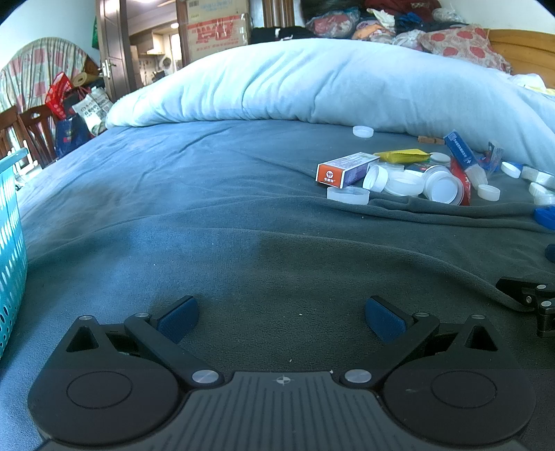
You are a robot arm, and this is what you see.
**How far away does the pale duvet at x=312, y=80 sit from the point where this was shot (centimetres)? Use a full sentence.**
The z-distance from the camera to the pale duvet at x=312, y=80 is 47.7 cm.

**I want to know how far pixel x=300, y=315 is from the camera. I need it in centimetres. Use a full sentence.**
The camera is separated from pixel x=300, y=315 by 14.4 cm.

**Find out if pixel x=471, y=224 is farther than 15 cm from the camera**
yes

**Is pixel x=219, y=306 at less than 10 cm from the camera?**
no

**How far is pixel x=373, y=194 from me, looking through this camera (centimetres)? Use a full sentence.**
Seen from the camera, pixel x=373, y=194 lies at a depth of 24.2 cm.

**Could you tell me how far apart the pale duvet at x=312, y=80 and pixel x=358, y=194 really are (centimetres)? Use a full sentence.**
Taking depth into account, the pale duvet at x=312, y=80 and pixel x=358, y=194 are 38.4 cm apart.

